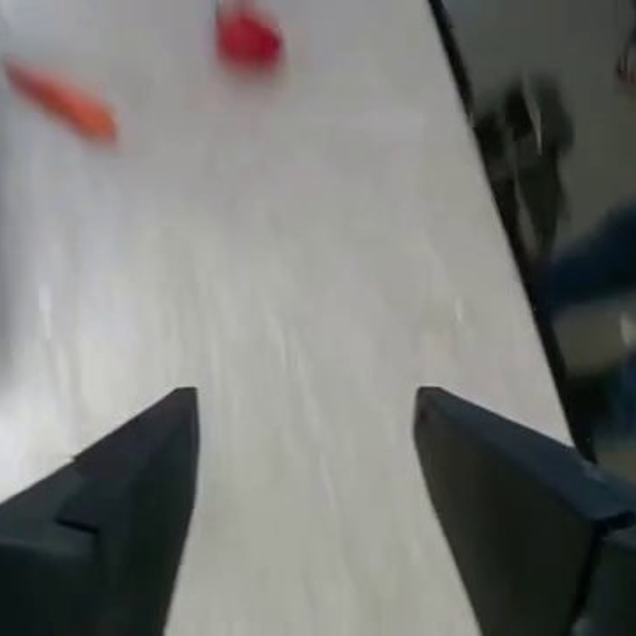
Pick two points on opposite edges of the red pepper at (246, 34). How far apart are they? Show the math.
Actual span ≈ 3.4 cm
Edges: (216, 34), (280, 34)
Apparent span = 280 - 216 = 64 px
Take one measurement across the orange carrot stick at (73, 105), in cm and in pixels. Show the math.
Actual span ≈ 6.2 cm
Edges: (7, 62), (115, 133)
Apparent span = √((115 - 7)² + (133 - 62)²) = 129 px
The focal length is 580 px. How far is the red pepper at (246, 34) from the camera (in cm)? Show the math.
Distance = focal length × actual span / apparent span = 580 × 3.4 / 64 = 30.8 cm
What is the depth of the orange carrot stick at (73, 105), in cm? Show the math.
Distance = focal length × actual span / apparent span = 580 × 6.2 / 129 = 27.9 cm
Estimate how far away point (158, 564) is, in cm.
7.8
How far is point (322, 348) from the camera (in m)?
0.280
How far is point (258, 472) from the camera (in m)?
0.255
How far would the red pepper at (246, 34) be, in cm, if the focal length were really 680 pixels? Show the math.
Distance = focal length × actual span / apparent span = 680 × 3.4 / 64 = 36.1 cm
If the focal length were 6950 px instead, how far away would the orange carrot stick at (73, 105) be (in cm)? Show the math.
Distance = focal length × actual span / apparent span = 6950 × 6.2 / 129 = 334.0 cm
